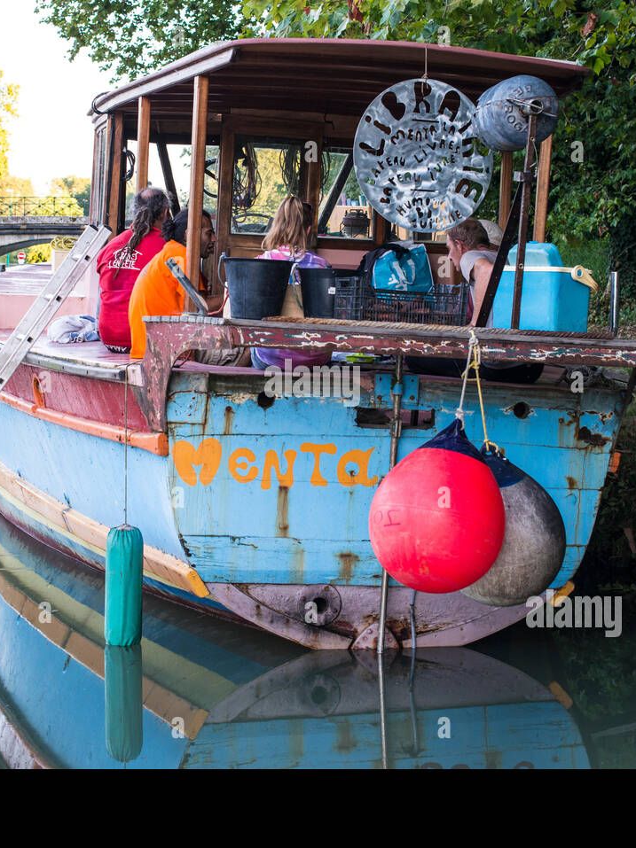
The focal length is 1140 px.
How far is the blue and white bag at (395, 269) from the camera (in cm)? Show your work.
Edges: (358, 269), (431, 269)
Actual span ≈ 35.7 cm
Span in pixels = 431 - 358 = 73 px
Distance from the camera = focal length * actual span / span in pixels = 1140 * 35.7 / 73 = 557.5 cm
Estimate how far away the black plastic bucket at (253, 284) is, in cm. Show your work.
Edges: (223, 263), (292, 263)
Actual span ≈ 31.1 cm
Span in pixels = 292 - 223 = 69 px
Distance from the camera = focal length * actual span / span in pixels = 1140 * 31.1 / 69 = 513.8 cm
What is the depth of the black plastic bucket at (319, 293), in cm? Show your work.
Edges: (317, 268), (317, 317)
Actual span ≈ 23.0 cm
Span in pixels = 317 - 268 = 49 px
Distance from the camera = focal length * actual span / span in pixels = 1140 * 23.0 / 49 = 535.1 cm
